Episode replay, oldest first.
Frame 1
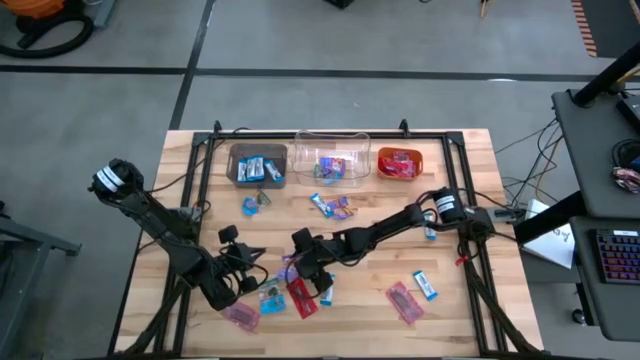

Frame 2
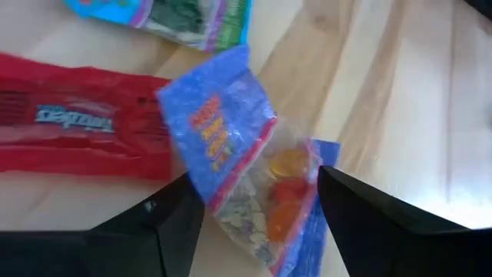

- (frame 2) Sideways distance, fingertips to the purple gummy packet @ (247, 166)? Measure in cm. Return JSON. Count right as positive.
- {"right_cm": -1}
